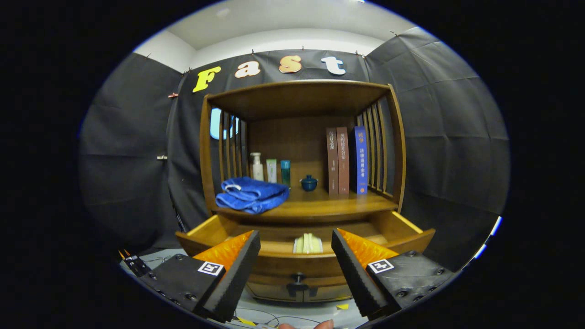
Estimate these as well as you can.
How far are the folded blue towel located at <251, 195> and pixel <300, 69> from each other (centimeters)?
120.2cm
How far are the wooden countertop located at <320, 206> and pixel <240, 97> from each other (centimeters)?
43.8cm
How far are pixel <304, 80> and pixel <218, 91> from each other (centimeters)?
109.0cm
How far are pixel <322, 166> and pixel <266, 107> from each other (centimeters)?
37.8cm
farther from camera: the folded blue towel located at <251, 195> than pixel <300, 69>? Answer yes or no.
No
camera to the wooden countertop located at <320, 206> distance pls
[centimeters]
40.8cm
